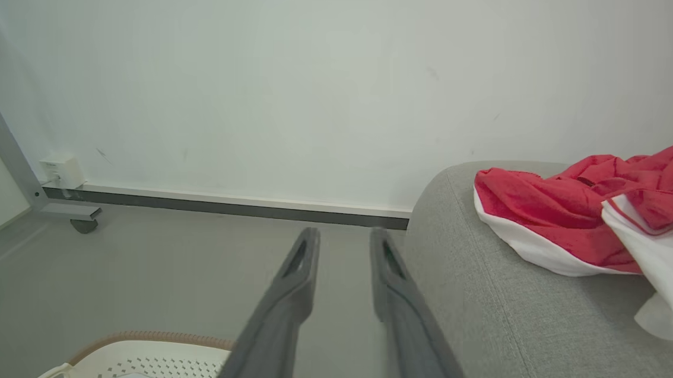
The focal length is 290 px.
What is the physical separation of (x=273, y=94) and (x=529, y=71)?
21.81 inches

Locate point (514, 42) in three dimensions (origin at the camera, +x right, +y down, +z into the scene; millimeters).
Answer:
(354, -292, 580)

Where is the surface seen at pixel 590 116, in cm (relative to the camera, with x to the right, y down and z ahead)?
(56.2, -16.4, 62.0)

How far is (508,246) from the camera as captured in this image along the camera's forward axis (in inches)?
11.35

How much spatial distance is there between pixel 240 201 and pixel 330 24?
1.679 ft

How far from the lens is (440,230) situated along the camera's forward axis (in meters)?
0.379

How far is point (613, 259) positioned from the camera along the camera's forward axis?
0.689ft

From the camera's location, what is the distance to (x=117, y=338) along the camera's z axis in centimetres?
38.6

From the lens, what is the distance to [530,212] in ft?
0.910

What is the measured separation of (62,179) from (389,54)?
3.189 ft

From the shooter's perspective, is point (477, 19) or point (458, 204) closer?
point (458, 204)

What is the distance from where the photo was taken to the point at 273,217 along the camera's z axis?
872 mm

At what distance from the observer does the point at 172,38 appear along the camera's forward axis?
2.197 ft

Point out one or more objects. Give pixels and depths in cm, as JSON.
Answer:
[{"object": "basket", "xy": [148, 351], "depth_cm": 40.2}, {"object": "grey seat", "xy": [503, 313], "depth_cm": 23.7}, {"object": "red clothing", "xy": [580, 208], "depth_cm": 24.4}]

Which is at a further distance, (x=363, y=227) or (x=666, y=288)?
(x=363, y=227)

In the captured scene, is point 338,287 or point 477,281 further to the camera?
point 338,287

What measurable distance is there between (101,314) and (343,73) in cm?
72.2

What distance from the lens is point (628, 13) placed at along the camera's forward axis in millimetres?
520
